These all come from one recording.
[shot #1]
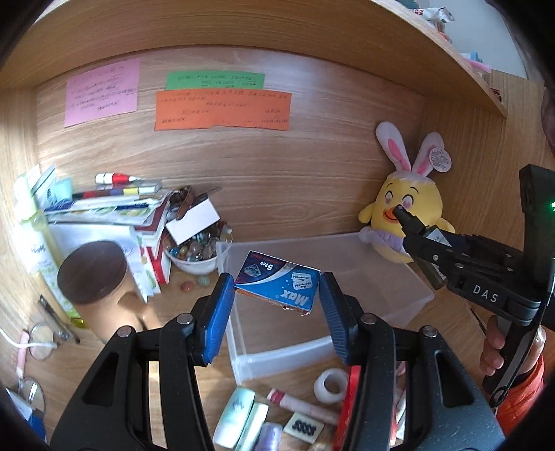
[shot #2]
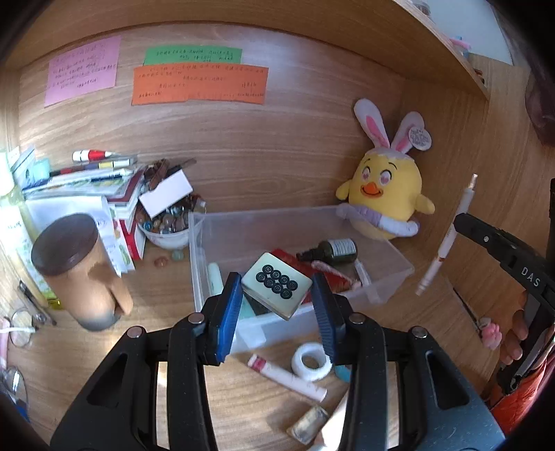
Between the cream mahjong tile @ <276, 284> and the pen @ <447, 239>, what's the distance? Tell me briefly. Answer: Close to 6.9 in.
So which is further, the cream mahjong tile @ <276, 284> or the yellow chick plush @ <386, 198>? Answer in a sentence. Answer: That would be the yellow chick plush.
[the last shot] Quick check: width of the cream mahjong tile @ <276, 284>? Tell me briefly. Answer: Approximately 1.4 in.
